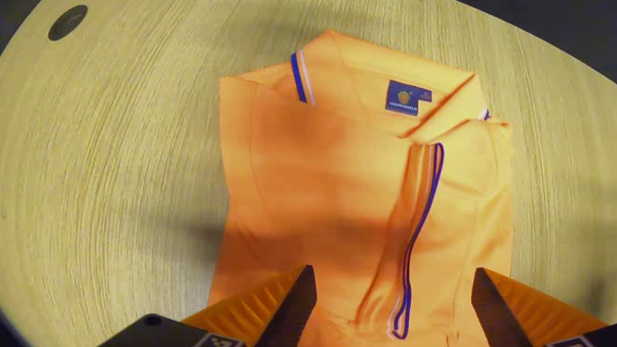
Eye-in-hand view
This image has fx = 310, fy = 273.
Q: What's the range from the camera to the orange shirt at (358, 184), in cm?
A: roughly 20.9 centimetres
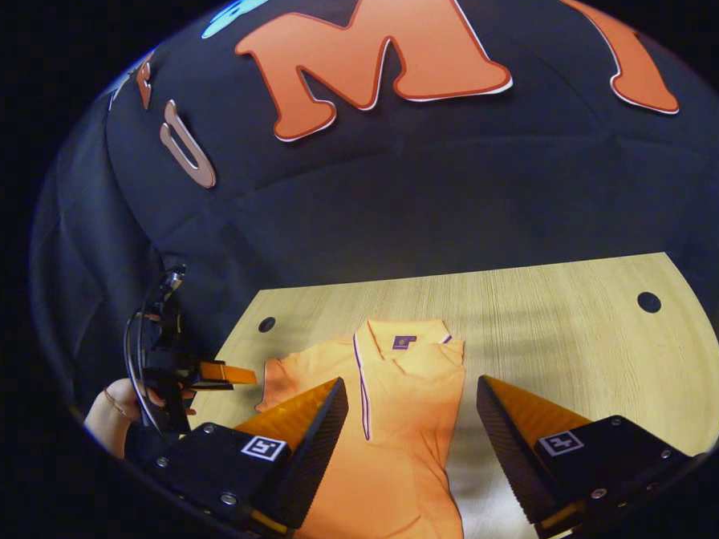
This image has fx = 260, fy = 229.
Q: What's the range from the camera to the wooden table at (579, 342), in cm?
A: roughly 26.4 centimetres
